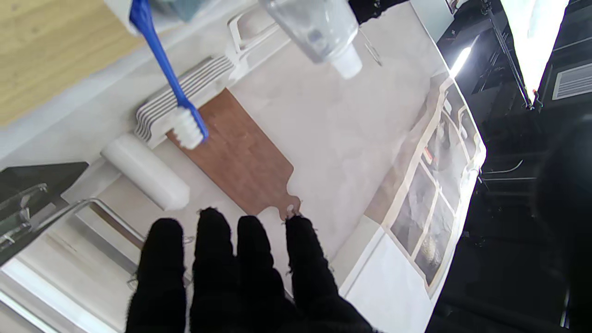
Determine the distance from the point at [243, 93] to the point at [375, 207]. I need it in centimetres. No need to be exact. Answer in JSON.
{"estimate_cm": 47}
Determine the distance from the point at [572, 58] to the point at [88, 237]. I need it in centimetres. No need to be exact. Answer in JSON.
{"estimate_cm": 434}
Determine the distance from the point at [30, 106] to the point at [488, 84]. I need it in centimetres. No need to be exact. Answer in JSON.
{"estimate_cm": 428}
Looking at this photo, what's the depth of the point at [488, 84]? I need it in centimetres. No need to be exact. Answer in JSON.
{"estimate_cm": 325}
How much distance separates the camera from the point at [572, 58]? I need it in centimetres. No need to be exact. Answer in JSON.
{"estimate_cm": 269}
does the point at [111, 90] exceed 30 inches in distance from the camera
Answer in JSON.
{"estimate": false}
